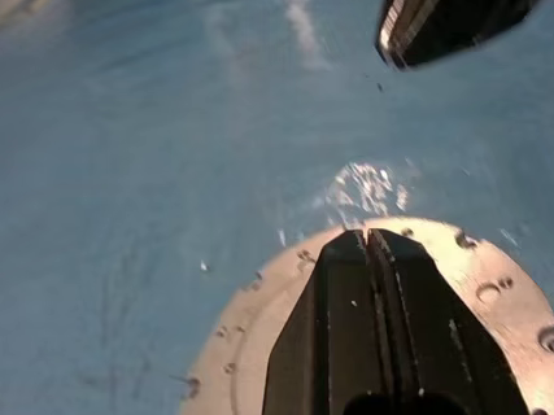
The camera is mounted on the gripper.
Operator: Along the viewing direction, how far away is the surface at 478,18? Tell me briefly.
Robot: Estimated at 3.7 in.
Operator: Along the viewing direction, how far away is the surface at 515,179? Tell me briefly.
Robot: Estimated at 7.8 in.
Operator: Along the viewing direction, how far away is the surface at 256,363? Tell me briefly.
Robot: Estimated at 4.9 in.
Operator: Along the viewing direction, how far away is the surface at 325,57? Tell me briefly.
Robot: Estimated at 13.3 in.
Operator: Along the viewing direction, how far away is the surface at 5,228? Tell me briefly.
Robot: Estimated at 12.2 in.
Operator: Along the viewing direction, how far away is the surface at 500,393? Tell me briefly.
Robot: Estimated at 2.4 in.
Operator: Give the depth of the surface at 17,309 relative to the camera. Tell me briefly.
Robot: It's roughly 9.7 in from the lens.
